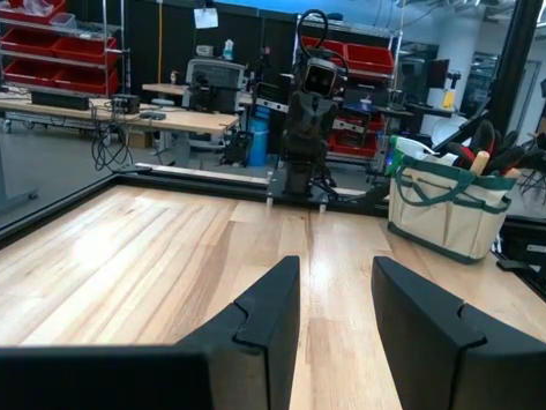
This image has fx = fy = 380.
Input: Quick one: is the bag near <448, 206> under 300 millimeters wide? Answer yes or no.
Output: yes
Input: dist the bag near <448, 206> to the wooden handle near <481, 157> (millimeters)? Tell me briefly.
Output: roughly 88 millimeters
